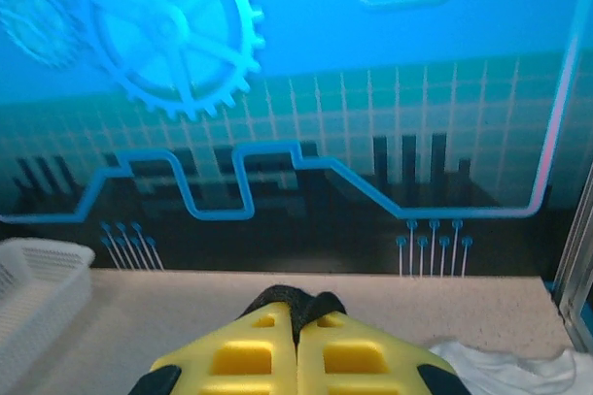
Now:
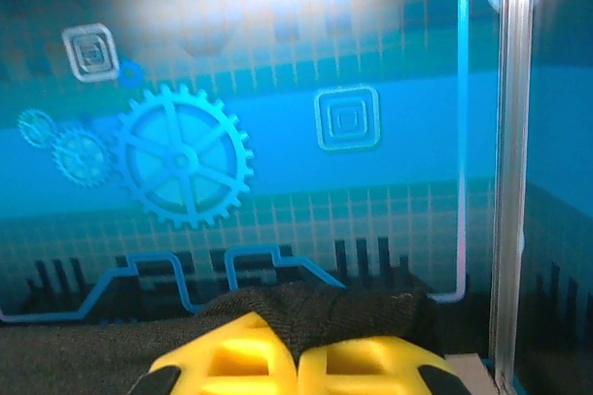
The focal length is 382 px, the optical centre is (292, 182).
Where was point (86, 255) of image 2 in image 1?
[70, 153]
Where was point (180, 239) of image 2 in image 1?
[176, 133]
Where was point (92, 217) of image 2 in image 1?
[68, 106]
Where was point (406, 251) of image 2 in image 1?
[470, 153]
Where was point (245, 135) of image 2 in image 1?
out of view
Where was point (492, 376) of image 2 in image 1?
[556, 303]
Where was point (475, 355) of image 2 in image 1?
[538, 279]
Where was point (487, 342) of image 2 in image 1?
[556, 264]
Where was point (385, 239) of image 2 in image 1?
[442, 136]
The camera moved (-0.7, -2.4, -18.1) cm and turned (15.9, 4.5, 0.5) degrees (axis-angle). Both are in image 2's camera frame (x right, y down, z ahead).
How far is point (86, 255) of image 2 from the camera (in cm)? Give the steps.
In image 1: (70, 153)
Lens distortion: small
Corrected for the turn = (70, 153) rotated by (-15.9, -4.5, -0.5) degrees = (23, 264)
Disparity in x = 23 - 86 = -63 px
Pixels from centre = 23 - 292 = -269 px
Depth = (focal length × move right - pixels from centre × move ahead) / disparity = (382 × (-0.7) - (-269) × (-18.1)) / (-63) = (-267.4 - 4868.9) / (-63) = -5136.3 / (-63) = 81.5 cm
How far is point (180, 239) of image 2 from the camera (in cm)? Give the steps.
In image 1: (176, 133)
Lens distortion: small
Corrected for the turn = (176, 133) rotated by (-15.9, -4.5, -0.5) degrees = (142, 241)
Disparity in x = 142 - 180 = -38 px
Pixels from centre = 142 - 292 = -150 px
Depth = (focal length × move right - pixels from centre × move ahead) / disparity = (382 × (-0.7) - (-150) × (-18.1)) / (-38) = (-267.4 - 2715) / (-38) = -2982.4 / (-38) = 78.5 cm
